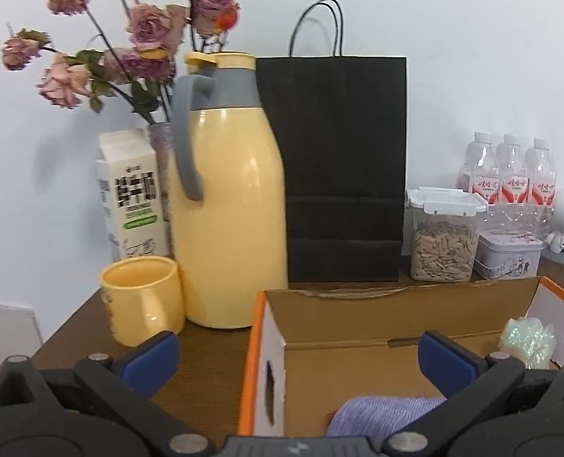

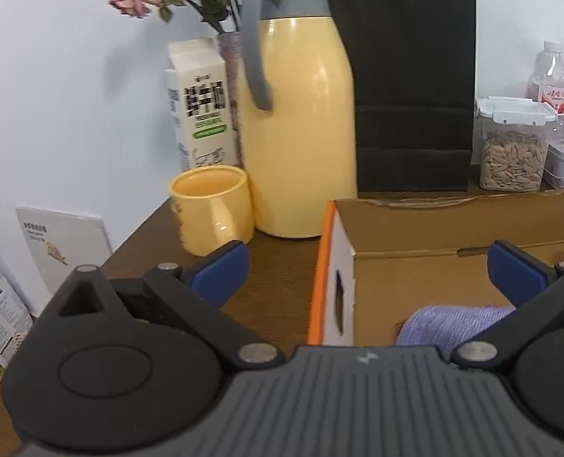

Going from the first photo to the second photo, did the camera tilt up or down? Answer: Down.
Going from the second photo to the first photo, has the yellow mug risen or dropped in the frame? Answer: Dropped.
